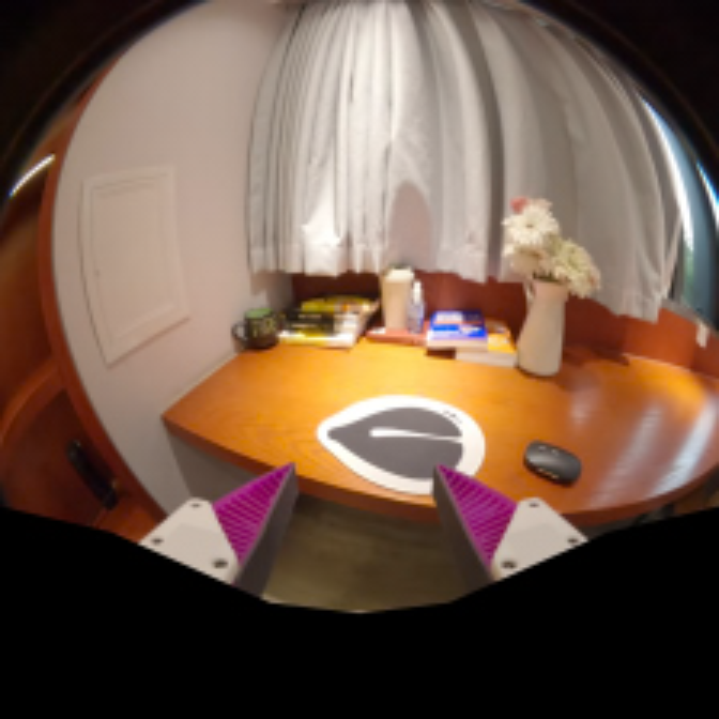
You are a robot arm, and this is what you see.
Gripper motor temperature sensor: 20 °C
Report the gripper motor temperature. 20 °C
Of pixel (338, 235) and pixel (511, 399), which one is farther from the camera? Looks like pixel (338, 235).
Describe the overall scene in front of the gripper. A curved wooden desk stands against a wall beneath a pale curtain. A leaf-patterned mouse pad and a dark computer mouse lie on it, with a mug, books, bottles and a white vase of flowers along the back. Two gripper fingers with purple ridged pads reach in from the bottom of the view.
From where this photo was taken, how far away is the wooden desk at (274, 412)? Approximately 49.9 centimeters.
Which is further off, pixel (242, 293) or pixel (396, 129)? I think pixel (242, 293).
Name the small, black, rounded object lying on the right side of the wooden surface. A computer mouse
